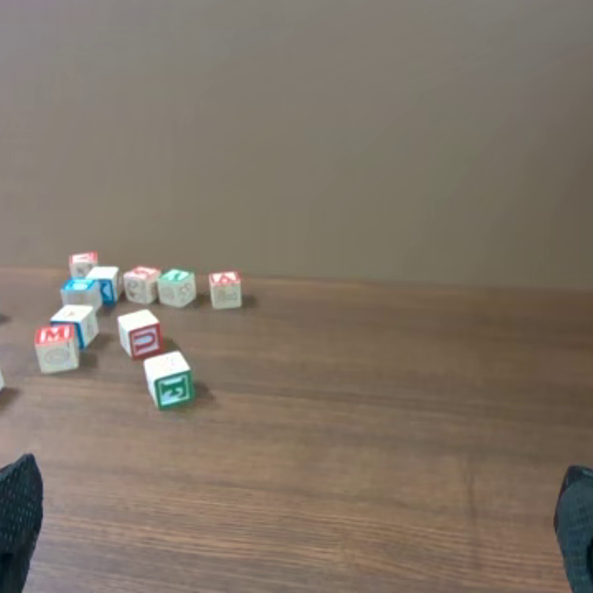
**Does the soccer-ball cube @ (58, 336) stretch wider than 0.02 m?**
yep

